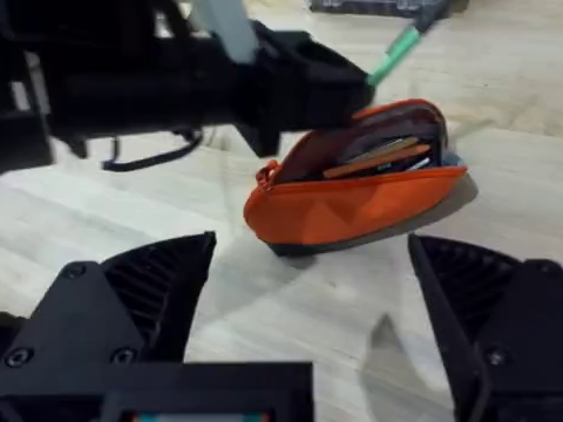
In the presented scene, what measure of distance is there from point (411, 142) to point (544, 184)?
0.136 meters

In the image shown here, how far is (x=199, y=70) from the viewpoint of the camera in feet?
0.819

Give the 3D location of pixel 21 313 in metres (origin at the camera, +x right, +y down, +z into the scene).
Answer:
(-0.362, 0.143, 0.625)

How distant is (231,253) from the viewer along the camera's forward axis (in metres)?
0.523

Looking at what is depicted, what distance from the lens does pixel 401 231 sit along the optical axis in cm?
44.8

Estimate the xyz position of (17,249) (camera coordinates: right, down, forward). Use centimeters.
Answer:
(-39.7, 5.7, 67.3)

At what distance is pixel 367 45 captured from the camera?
54.4 centimetres

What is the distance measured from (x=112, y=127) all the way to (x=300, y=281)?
0.940 feet

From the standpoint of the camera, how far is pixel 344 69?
0.290m

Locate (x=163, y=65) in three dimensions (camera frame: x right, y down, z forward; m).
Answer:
(-0.065, -0.081, 0.240)

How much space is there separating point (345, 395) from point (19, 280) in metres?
0.504

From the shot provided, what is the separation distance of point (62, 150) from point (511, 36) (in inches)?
26.10

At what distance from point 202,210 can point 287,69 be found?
0.329 metres

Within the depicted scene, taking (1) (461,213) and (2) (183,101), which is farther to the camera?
(1) (461,213)

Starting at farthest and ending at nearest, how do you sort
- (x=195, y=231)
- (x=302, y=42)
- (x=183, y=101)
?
(x=195, y=231) > (x=302, y=42) > (x=183, y=101)

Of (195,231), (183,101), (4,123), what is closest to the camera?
(4,123)

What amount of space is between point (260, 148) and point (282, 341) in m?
0.254

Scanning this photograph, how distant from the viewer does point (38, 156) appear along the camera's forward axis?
0.238 meters

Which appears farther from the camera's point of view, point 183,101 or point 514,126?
point 514,126

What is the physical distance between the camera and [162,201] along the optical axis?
592 millimetres

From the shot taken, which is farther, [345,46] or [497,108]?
[345,46]

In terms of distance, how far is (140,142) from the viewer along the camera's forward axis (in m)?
0.646

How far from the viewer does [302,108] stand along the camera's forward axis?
0.909ft
